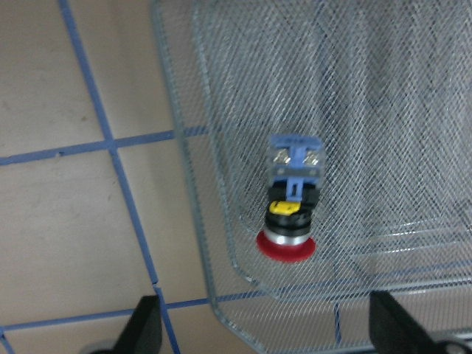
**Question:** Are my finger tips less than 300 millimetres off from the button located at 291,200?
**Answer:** yes

